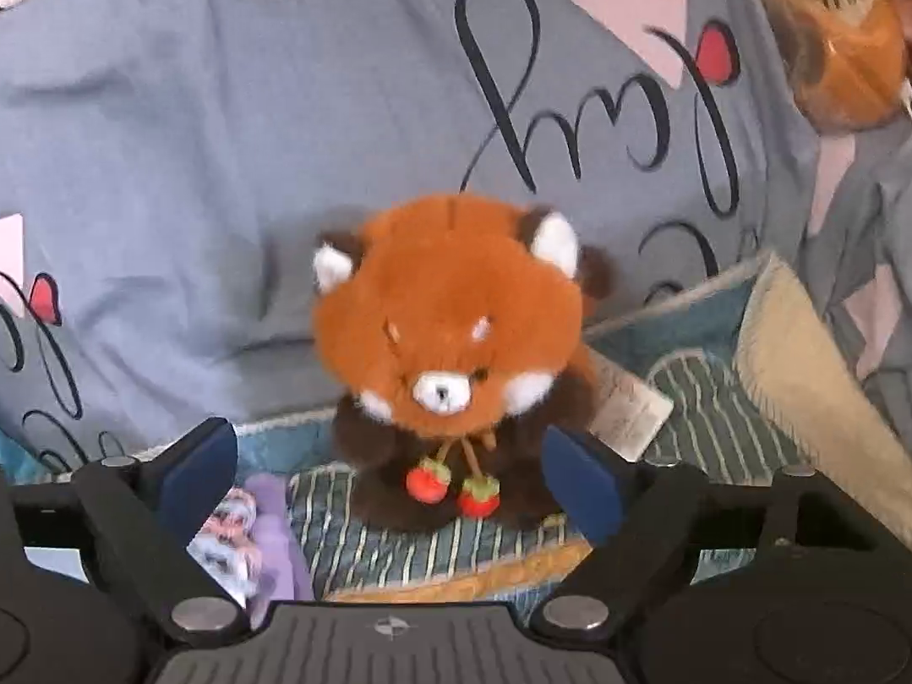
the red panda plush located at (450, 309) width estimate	15 cm.
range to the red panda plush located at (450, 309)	30 cm.
